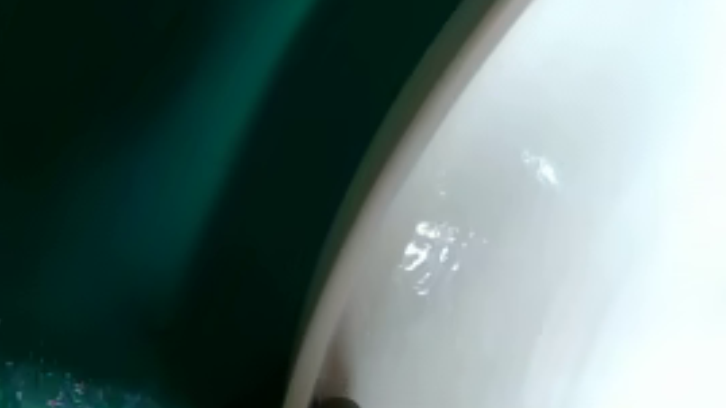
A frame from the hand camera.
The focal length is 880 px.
**Question:** Tell me the distance from the camera to the spot at (597, 395). Give it in mm.
**Answer:** About 112 mm

**Question:** Work out how far the spot at (597, 395) is from the spot at (98, 309). Give it in mm.
**Answer:** About 61 mm

**Question:** How far is the spot at (457, 52) from the spot at (554, 217) in mm?
**Answer:** About 23 mm

**Question:** What distance is the spot at (549, 87) from the camera at in mm?
**Answer:** About 87 mm

**Question:** What distance is there between the spot at (703, 101) and the spot at (109, 301) in mm?
**Answer:** About 64 mm

**Question:** How far is the spot at (98, 309) from me, looking through this camera in mm?
**Answer:** About 88 mm

**Question:** For this image, determine the depth of the spot at (457, 52). Give it in mm.
**Answer:** About 82 mm

**Question:** Does the spot at (554, 217) fall at a range of less than 200 mm from the camera?
**Answer:** Yes

